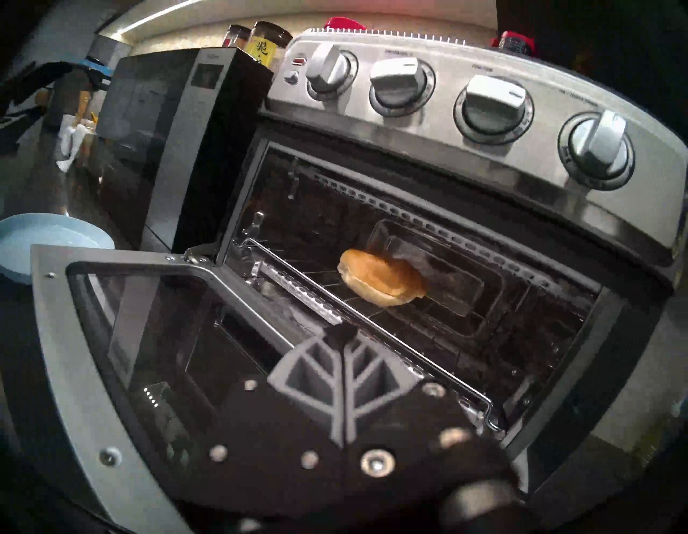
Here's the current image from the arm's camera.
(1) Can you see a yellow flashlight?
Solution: nope
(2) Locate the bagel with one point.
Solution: x=379, y=278
